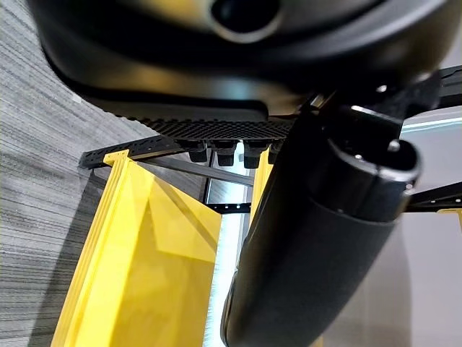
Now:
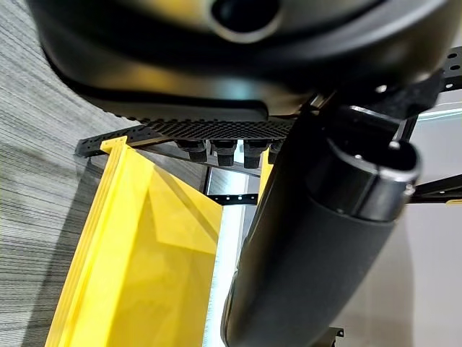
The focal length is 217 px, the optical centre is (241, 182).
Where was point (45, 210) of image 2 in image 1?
[49, 220]
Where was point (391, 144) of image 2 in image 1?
on the gripper
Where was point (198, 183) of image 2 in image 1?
[197, 192]
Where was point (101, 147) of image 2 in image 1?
[104, 160]
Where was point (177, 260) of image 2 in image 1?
[177, 268]
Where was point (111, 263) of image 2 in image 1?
[112, 272]
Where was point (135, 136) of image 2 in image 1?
[136, 149]
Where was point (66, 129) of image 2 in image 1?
[71, 143]
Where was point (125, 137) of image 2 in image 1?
[127, 151]
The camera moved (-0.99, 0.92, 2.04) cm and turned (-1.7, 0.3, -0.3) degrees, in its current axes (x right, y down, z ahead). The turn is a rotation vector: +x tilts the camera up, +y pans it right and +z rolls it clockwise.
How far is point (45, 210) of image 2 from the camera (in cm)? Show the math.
In image 1: (49, 220)
Lens distortion: small
Corrected for the turn = (49, 220) rotated by (1.7, -0.3, 0.3) degrees = (48, 213)
Disparity in x = 48 - 45 = 3 px, too small to triangulate
Depth ≈ 48.7 cm
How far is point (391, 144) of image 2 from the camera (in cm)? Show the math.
In image 1: it moves with the camera, so can't triangulate
Depth ≈ 5.0 cm
